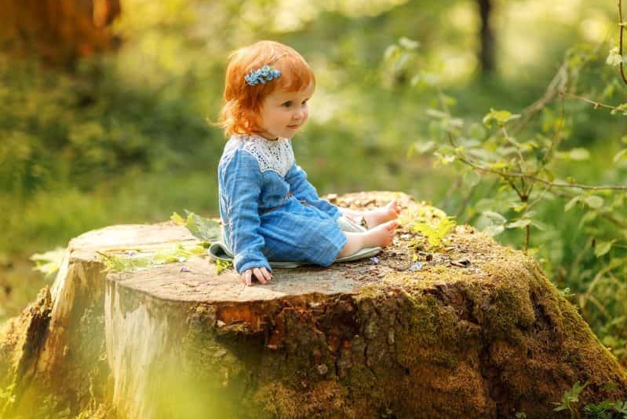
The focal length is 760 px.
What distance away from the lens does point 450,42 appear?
1094cm

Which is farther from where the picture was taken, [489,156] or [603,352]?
[489,156]

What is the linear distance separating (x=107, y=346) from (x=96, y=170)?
161 inches

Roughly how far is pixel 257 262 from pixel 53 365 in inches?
44.6

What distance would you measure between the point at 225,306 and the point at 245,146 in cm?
72

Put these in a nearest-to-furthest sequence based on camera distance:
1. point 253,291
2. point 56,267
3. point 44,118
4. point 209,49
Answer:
1. point 253,291
2. point 56,267
3. point 44,118
4. point 209,49

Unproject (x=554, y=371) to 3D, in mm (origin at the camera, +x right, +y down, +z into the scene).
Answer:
(964, 647, 3057)

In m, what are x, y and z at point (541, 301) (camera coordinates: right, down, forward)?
(0.93, 0.37, 3.09)

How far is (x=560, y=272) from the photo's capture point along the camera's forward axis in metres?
4.38

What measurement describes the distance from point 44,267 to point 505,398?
223 cm

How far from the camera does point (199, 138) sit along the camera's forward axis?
7709 millimetres

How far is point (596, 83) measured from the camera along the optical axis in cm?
669

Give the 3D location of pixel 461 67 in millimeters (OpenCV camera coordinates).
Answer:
(2319, -2208, 11859)

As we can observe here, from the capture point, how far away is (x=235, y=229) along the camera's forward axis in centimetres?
297

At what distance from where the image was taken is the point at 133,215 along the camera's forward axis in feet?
20.1

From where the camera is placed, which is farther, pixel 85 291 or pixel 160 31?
pixel 160 31

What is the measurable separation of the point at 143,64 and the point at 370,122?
2546mm

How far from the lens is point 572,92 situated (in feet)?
13.8

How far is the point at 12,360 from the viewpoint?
3.47 meters

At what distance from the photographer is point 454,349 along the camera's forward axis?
2913 millimetres

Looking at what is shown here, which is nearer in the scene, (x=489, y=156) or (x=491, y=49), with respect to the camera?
(x=489, y=156)

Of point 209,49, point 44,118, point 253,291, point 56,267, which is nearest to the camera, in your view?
point 253,291

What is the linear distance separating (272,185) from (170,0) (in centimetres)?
693
